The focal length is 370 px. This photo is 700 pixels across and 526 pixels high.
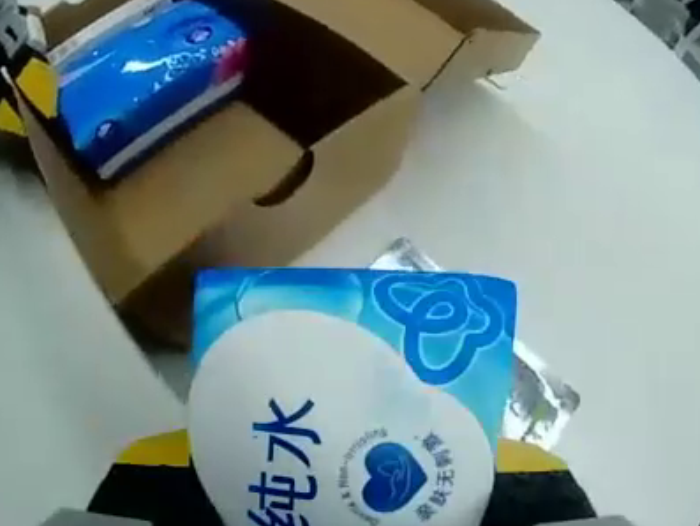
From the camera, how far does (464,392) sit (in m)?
0.083

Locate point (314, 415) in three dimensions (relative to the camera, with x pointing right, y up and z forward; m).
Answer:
(-0.008, -0.034, 0.077)

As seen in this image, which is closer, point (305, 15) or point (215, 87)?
point (305, 15)

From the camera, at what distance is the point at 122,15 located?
195mm

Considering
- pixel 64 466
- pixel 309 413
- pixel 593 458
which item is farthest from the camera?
pixel 593 458

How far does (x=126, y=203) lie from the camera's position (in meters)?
0.210

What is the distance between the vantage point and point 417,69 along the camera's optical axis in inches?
6.40

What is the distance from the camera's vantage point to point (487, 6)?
0.720 feet

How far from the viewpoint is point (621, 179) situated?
27.4cm

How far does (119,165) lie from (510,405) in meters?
0.286

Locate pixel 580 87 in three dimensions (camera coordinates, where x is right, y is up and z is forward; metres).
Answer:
(0.254, 0.192, 0.315)

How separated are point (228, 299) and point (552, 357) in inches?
8.22

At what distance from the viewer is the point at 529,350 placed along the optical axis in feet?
0.686

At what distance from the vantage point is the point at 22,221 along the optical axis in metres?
0.201

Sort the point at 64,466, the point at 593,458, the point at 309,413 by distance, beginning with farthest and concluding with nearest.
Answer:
the point at 593,458
the point at 64,466
the point at 309,413

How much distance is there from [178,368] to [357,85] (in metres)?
0.180

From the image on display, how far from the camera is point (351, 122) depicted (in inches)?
5.33

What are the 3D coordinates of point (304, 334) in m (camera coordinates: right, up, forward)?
(-0.011, -0.017, 0.086)

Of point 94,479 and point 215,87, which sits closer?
point 94,479

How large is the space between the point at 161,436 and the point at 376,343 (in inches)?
2.59

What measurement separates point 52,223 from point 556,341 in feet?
1.182

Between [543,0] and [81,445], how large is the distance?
708mm
